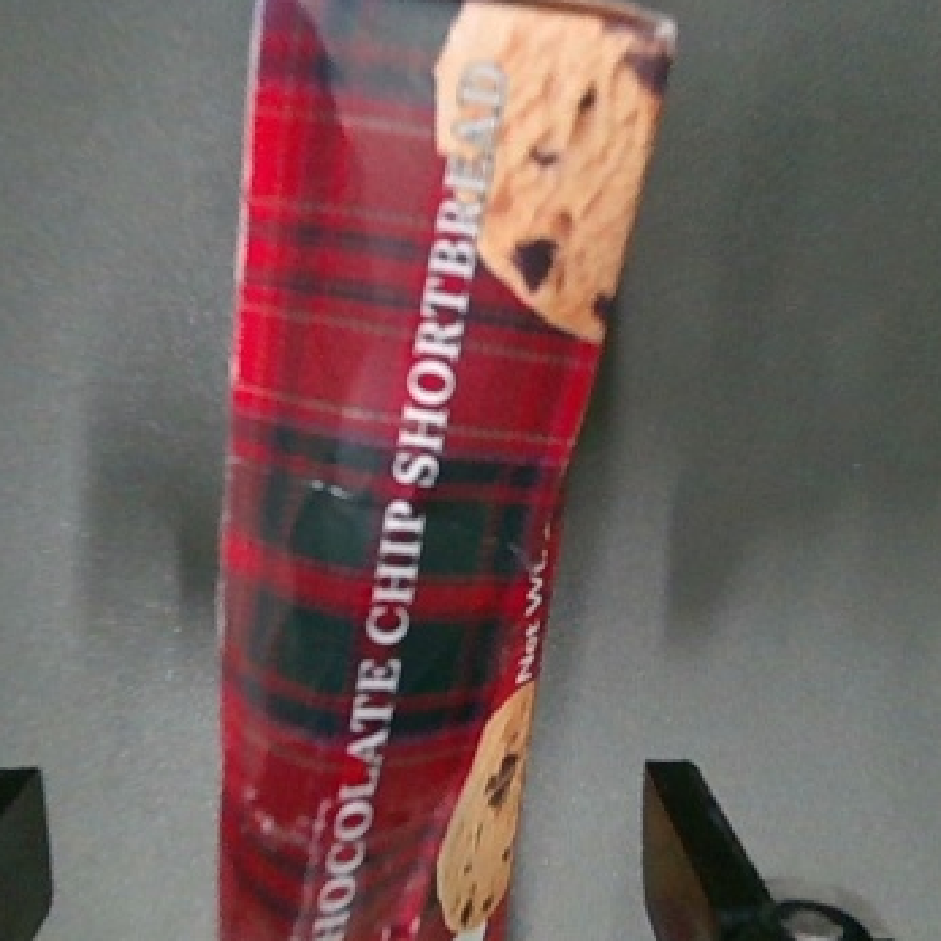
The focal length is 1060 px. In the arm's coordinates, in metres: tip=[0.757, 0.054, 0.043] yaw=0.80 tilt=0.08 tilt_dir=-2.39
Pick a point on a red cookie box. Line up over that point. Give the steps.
Red cookie box: pixel (421, 557)
Where the gripper would land: (336, 771)
Gap right in the picture: about 0.017 m
Gap up in the picture: about 0.050 m
Picture right, in the arm's axes = (cos(yaw), sin(yaw)) = (cos(0.80), sin(0.80)) = (0.697, 0.717)
Picture up, in the arm's axes = (-sin(yaw), cos(yaw)) = (-0.717, 0.697)
Move = gap right * picture right + gap up * picture up = 0.017 * (0.697, 0.717) + 0.050 * (-0.717, 0.697) = (-0.024, 0.047) m
New position = tip + move = (0.757, 0.054) + (-0.024, 0.047) = (0.733, 0.101) m
Distance to move = sqrt((-0.024)^2 + 0.047^2) = 0.053 m
Lined up before moving (within 0.02 m)? 0.053 >= 0.02, so no
